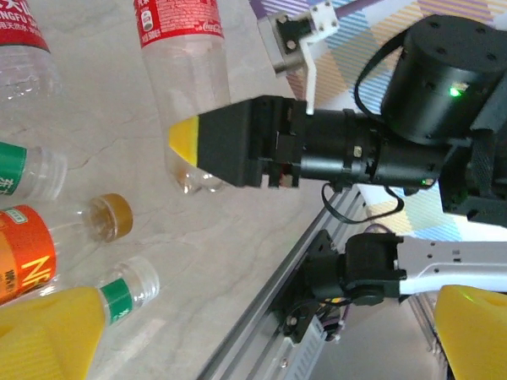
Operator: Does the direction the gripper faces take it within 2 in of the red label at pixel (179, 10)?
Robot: no
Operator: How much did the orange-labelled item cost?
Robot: Can't tell from the photo
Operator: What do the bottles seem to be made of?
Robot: Clear plastic
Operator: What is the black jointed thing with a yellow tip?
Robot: A robot arm
